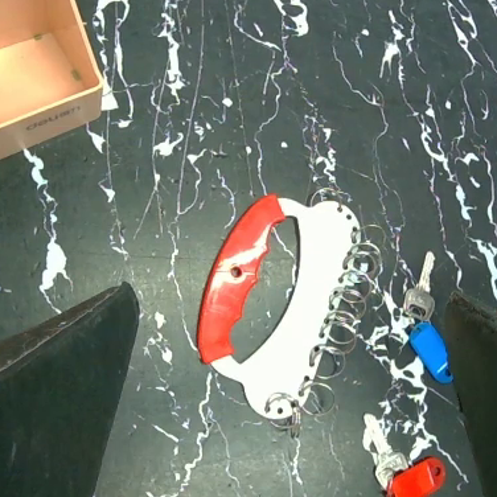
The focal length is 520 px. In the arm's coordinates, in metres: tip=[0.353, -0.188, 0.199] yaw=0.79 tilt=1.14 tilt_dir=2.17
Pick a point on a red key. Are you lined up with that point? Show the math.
Red key: at (413, 484)
Going straight down, the gripper lands at: (175, 331)
Offset right in the picture ≈ 0.164 m
Offset up in the picture ≈ -0.098 m
Picture right, in the arm's axes = (cos(yaw), sin(yaw)) = (cos(0.79), sin(0.79)) = (0.704, 0.710)
Picture up, in the arm's axes = (-sin(yaw), cos(yaw)) = (-0.710, 0.704)
Move = offset right · picture right + offset up · picture up = 0.164 · (0.704, 0.710) + (-0.098) · (-0.710, 0.704) = (0.185, 0.047) m
Target = tip + move = (0.353, -0.188) + (0.185, 0.047) = (0.538, -0.141) m
Distance to move = √(0.185² + 0.047²) = 0.191 m
Lined up (within 0.02 m)? 0.191 ≥ 0.02, so no
